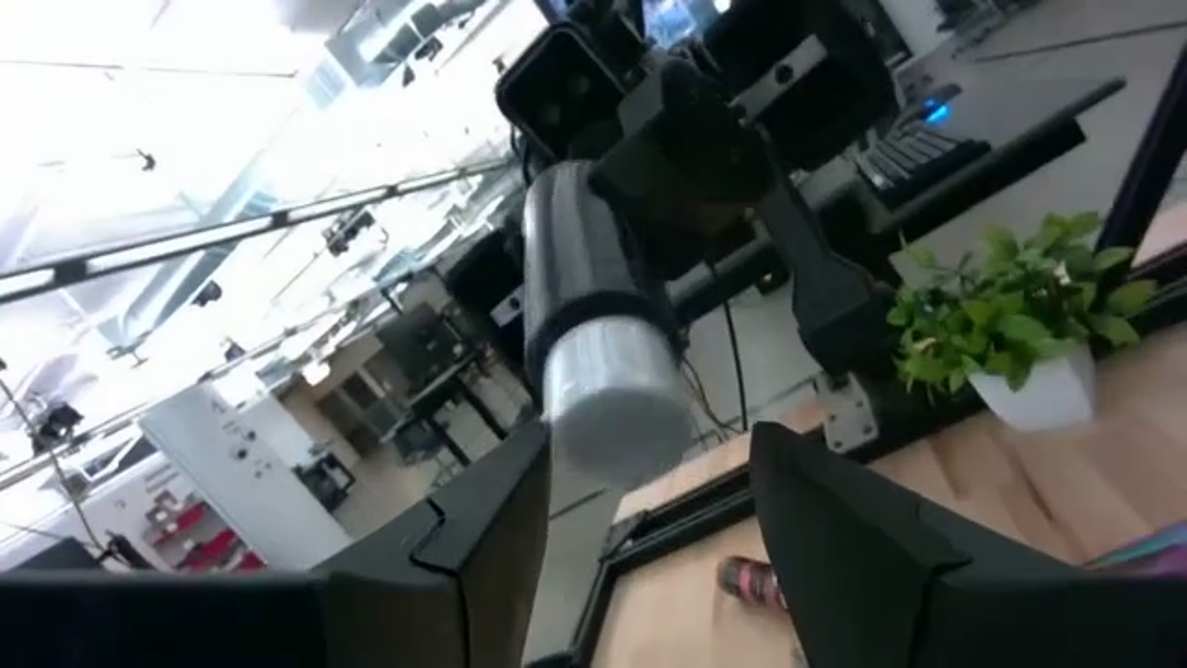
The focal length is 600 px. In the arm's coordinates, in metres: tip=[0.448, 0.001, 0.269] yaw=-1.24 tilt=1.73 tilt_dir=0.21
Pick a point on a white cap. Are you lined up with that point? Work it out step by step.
White cap: at (603, 381)
Going straight down, the gripper lands at: (654, 444)
Error right in the image: about 0.000 m
Error up in the image: about -0.005 m (as if seen from straight overhead; perspective puts the point's pixel above the landing spot)
Image right, in the arm's axes = (cos(yaw), sin(yaw)) = (cos(-1.24), sin(-1.24)) = (0.325, -0.946)
Image up, in the arm's axes = (-sin(yaw), cos(yaw)) = (0.946, 0.325)
Move = error right * image right + error up * image up = 0.000 * (0.325, -0.946) + (-0.005) * (0.946, 0.325) = (-0.005, -0.002) m
New position = tip + move = (0.448, 0.001) + (-0.005, -0.002) = (0.443, -0.001) m
Distance to move = sqrt((-0.005)^2 + (-0.002)^2) = 0.005 m
Lined up (within 0.02 m)? 0.005 < 0.02, so yes
